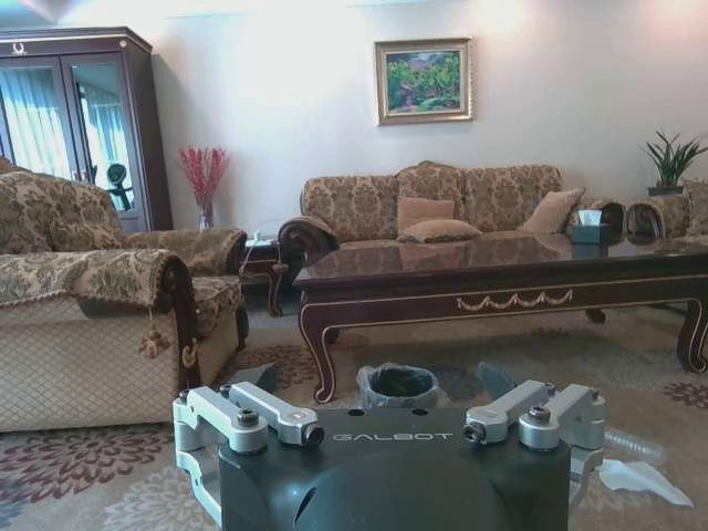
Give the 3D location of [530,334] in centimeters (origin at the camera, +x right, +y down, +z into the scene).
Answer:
(94.6, 34.4, 235.9)

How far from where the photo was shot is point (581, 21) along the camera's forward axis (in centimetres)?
353.8

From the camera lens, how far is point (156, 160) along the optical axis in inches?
136.69

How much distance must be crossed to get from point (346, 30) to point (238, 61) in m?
0.916

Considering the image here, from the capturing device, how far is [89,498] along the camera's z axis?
123.7cm

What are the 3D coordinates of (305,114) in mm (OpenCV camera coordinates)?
(-417, -1302, 3607)

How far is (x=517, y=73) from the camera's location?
3.590 metres

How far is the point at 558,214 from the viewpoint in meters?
3.033

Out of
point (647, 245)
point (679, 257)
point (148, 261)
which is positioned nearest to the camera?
point (148, 261)

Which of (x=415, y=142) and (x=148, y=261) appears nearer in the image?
(x=148, y=261)

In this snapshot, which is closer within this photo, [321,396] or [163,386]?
[163,386]

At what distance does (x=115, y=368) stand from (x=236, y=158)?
250.9cm

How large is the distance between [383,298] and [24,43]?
327.8cm

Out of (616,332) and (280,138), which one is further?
(280,138)

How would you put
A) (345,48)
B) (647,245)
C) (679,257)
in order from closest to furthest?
(679,257), (647,245), (345,48)

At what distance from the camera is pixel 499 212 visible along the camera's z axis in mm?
3404

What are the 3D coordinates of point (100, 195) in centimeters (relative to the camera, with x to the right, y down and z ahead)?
(-129.8, -38.6, 219.2)

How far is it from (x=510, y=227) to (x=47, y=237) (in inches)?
117.08

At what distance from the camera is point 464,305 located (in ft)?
5.540

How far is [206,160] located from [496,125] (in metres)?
2.433

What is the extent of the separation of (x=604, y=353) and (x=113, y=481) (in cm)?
205.0

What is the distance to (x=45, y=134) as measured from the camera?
3.230 meters

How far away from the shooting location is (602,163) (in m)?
3.712
